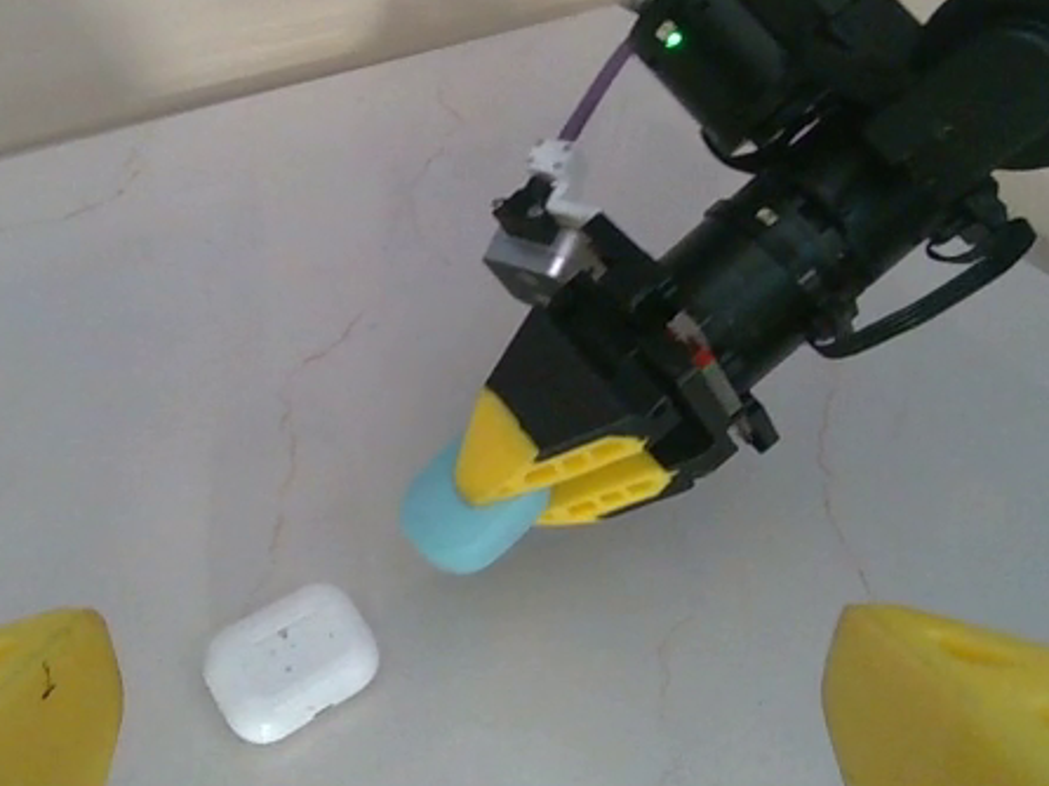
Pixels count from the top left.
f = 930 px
Prompt: Width of the white case please.
Response: About 5.7 cm

Prompt: What is the distance between the camera and the white case?
Response: About 32.9 cm

